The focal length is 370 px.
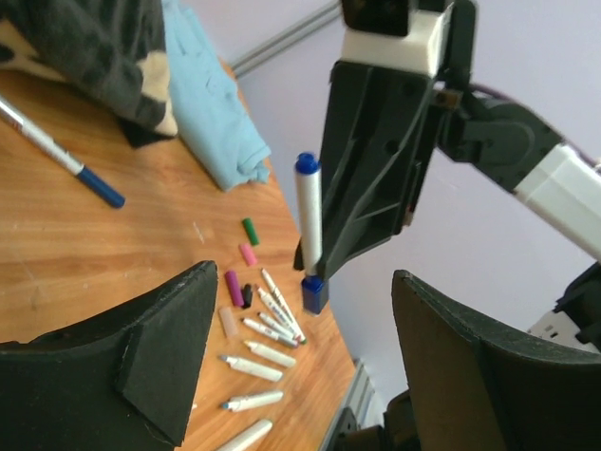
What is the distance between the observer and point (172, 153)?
0.45m

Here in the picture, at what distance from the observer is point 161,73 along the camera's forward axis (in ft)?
1.07

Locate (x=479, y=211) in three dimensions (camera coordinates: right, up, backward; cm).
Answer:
(36.0, 2.9, -73.6)

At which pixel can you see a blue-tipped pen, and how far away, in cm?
[52, 145], 27.0 cm

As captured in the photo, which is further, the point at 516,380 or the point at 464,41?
the point at 464,41

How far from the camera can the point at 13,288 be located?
21.2 cm

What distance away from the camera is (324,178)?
205 millimetres

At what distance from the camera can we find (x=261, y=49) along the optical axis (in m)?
0.86

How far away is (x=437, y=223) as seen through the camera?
0.76m

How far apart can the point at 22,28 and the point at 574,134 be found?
2.719 feet

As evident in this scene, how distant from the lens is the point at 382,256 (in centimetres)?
79.1

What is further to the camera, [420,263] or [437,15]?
[420,263]

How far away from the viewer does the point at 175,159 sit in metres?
0.44

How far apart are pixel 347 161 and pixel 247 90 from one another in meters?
0.76

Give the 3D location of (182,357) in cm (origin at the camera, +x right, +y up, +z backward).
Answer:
(-3.6, -4.0, -11.2)

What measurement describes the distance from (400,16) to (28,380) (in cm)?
22.2

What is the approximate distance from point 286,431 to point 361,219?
30.6cm

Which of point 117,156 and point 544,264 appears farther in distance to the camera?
point 544,264
